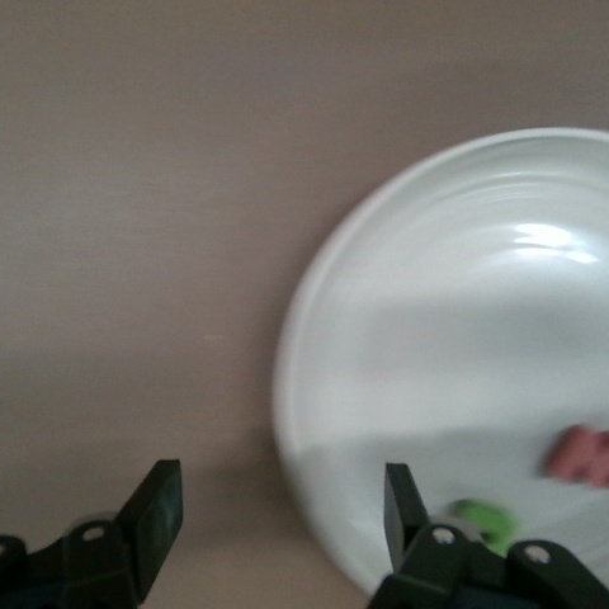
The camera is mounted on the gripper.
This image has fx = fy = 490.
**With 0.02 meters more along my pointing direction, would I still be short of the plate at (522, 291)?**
Yes

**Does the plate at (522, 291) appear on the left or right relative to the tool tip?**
right

